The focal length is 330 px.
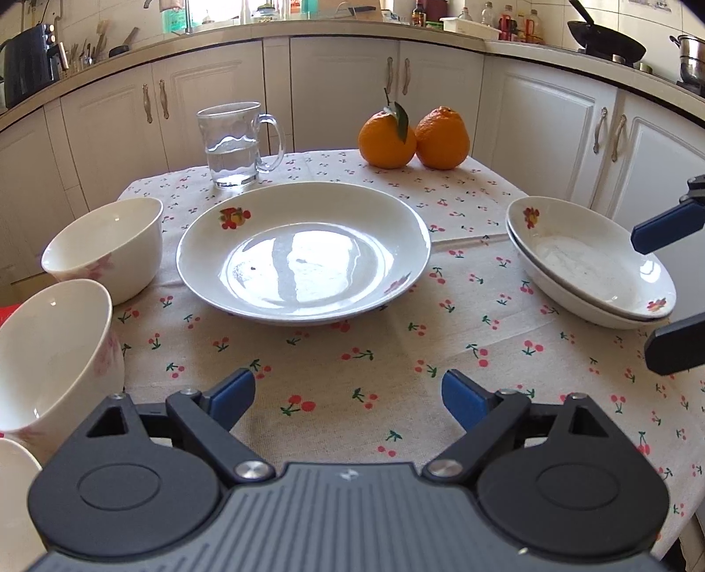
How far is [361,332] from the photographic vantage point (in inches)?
7.86

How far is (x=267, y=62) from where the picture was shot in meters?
0.836

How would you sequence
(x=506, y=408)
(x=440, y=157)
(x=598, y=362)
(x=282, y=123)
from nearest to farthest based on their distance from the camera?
(x=506, y=408), (x=598, y=362), (x=440, y=157), (x=282, y=123)

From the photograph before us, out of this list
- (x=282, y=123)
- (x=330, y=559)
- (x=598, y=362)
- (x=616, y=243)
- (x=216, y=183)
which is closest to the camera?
(x=330, y=559)

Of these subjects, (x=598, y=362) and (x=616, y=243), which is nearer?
(x=598, y=362)

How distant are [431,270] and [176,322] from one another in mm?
190

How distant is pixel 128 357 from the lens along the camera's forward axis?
17.5 cm

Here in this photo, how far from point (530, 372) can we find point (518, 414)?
4.49 inches

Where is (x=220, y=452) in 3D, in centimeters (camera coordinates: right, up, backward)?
(-2.9, -3.6, -6.4)

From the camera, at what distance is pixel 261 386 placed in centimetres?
16.8

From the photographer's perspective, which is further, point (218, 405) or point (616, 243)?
point (616, 243)

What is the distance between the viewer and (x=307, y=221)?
29.3 centimetres

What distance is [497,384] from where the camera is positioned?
16.9 centimetres

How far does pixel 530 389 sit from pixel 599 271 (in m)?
0.165

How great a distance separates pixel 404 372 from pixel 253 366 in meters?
0.085

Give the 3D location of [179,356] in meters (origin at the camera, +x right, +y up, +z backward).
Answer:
(-0.104, -0.038, -0.179)

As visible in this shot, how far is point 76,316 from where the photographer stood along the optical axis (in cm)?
15.0

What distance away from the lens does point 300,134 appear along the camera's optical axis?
1.041m

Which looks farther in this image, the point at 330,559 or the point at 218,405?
the point at 218,405

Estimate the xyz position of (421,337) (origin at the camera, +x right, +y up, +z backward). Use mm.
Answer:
(44, -26, -197)

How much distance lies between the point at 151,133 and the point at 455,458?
3.945ft

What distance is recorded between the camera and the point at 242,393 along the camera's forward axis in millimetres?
119

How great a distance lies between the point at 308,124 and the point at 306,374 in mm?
1067
